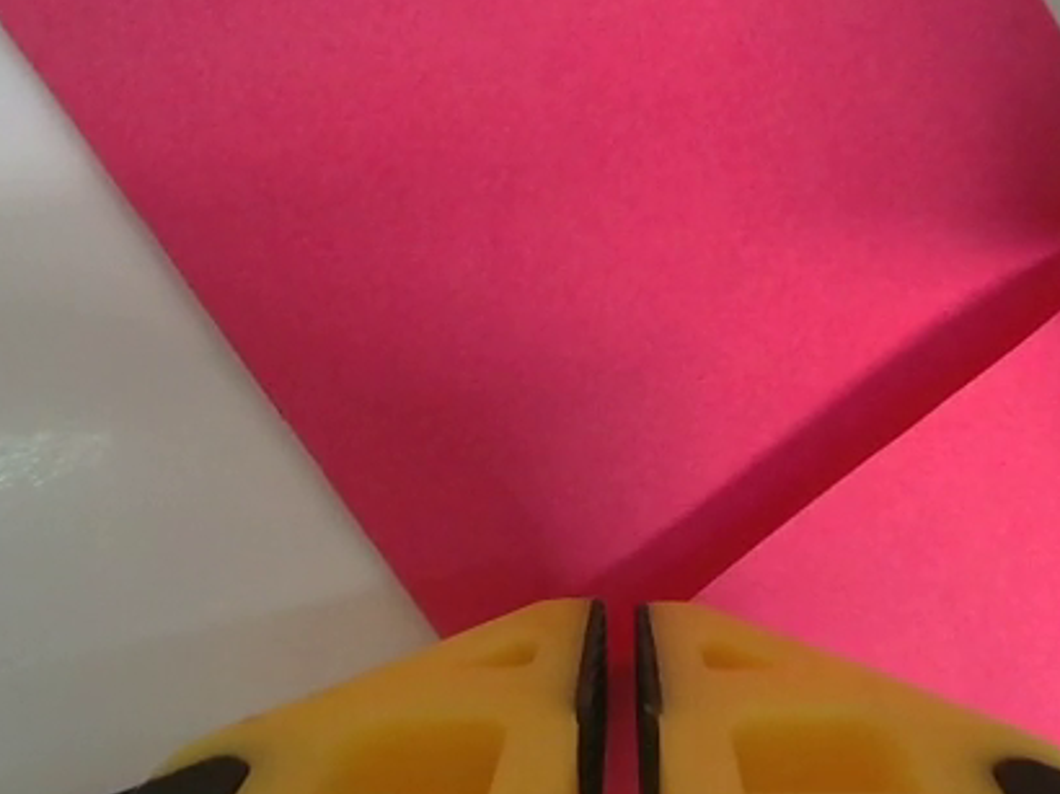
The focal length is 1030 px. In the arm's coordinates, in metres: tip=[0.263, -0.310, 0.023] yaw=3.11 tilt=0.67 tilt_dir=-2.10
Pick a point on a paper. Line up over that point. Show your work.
Paper: pixel (551, 34)
Where the gripper would land: (590, 627)
Gap right in the picture ≈ -0.004 m
Gap up in the picture ≈ 0.061 m
Picture right, in the arm's axes = (cos(yaw), sin(yaw)) = (cos(3.11), sin(3.11)) = (-1.000, 0.032)
Picture up, in the arm's axes = (-sin(yaw), cos(yaw)) = (-0.032, -1.000)
Move = gap right × picture right + gap up × picture up = -0.004 × (-1.000, 0.032) + 0.061 × (-0.032, -1.000) = (0.002, -0.061) m
Target = tip + move = (0.263, -0.310) + (0.002, -0.061) = (0.265, -0.371) m
Length of the move = √(0.002² + (-0.061)²) = 0.061 m
Already lined up (within 0.02 m)? 0.061 ≥ 0.02, so no
